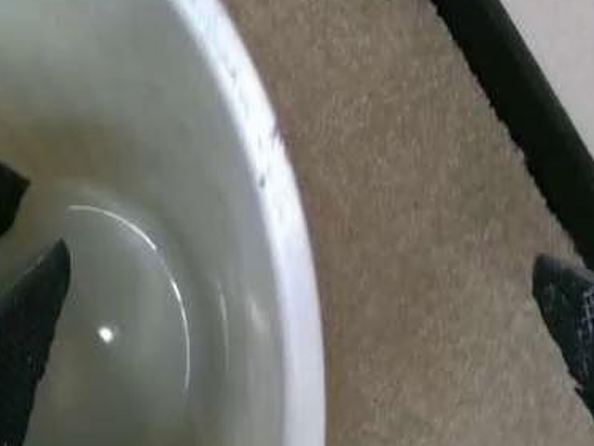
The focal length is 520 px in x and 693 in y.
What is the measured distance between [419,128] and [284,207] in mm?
333

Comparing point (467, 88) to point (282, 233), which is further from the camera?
point (467, 88)

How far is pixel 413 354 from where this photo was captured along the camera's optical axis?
422mm

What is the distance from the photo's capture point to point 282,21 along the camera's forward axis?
44.0cm

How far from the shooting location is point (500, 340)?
43.7cm

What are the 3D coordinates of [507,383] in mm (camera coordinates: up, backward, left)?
(-97, -433, -167)

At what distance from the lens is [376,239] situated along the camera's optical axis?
430 mm

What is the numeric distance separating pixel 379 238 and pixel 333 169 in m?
0.056

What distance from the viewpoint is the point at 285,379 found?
0.135 meters

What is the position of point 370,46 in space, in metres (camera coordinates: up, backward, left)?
(0.111, -0.451, -0.060)

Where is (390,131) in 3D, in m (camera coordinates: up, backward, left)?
(0.057, -0.445, -0.076)

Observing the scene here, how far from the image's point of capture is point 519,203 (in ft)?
1.492

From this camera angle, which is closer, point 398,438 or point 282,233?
point 282,233

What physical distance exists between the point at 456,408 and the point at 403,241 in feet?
0.352

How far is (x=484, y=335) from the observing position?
0.435 meters

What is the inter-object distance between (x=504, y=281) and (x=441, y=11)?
6.98 inches

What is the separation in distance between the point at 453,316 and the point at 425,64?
160 millimetres

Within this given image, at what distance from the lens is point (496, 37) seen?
43.0cm

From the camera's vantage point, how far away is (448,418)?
421mm

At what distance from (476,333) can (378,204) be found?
0.111 m
